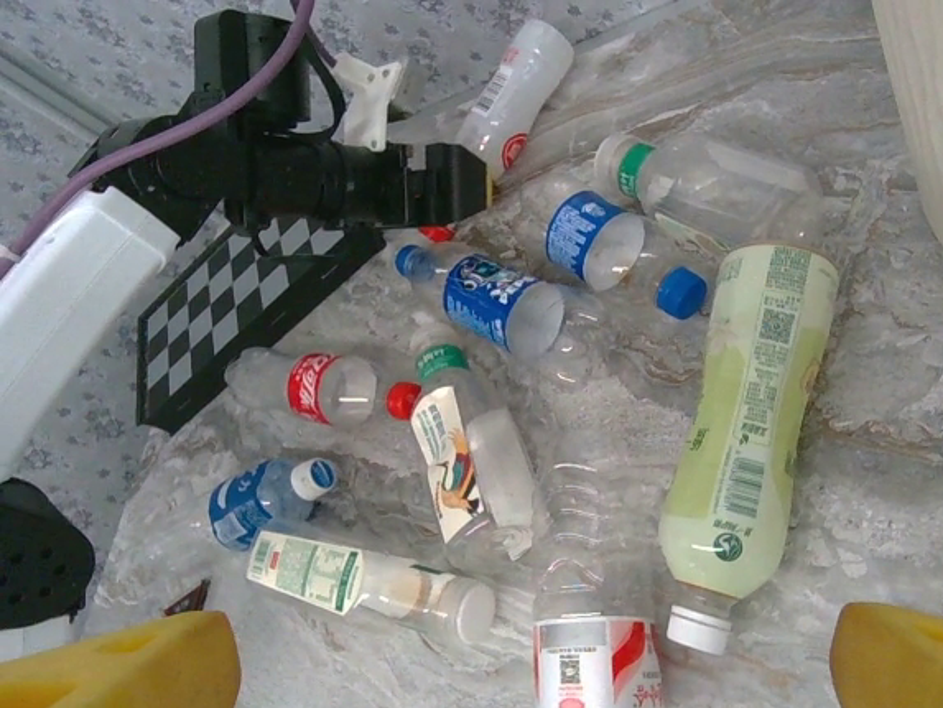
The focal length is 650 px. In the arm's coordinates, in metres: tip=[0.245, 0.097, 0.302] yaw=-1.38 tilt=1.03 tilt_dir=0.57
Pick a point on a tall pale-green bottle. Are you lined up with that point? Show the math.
Tall pale-green bottle: at (741, 430)
Where the gripper would land if lowered straight down: (853, 695)
Offset right in the picture ~ -0.015 m
Offset up in the picture ~ 0.121 m
Picture right, in the arm's axes = (cos(yaw), sin(yaw)) = (cos(-1.38), sin(-1.38)) = (0.190, -0.982)
Picture up, in the arm's axes = (-sin(yaw), cos(yaw)) = (0.982, 0.190)
Move = offset right * picture right + offset up * picture up = -0.015 * (0.190, -0.982) + 0.121 * (0.982, 0.190) = (0.116, 0.038) m
Goal = tip + move = (0.245, 0.097) + (0.116, 0.038) = (0.361, 0.135) m
Distance to move = sqrt(0.116**2 + 0.038**2) = 0.122 m
Lined up (within 0.02 m)? 0.122 >= 0.02, so no
